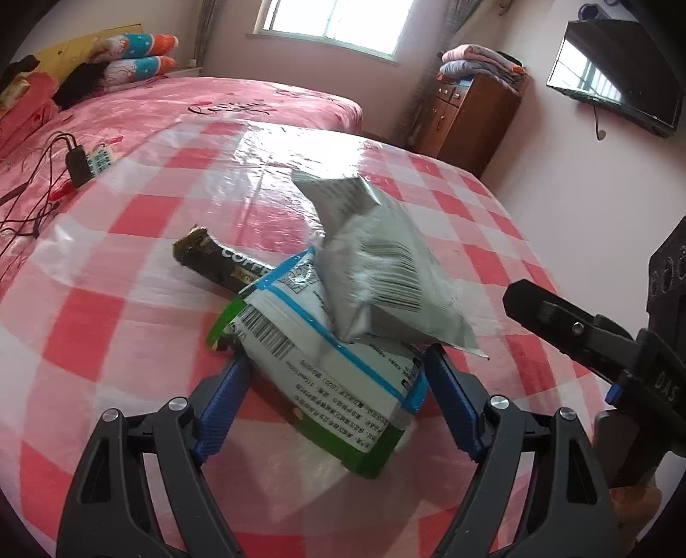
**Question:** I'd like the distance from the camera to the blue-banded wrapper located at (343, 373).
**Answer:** 10.3 cm.

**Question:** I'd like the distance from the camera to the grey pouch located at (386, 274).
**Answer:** 10.5 cm.

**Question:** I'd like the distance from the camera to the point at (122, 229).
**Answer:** 15.4 cm.

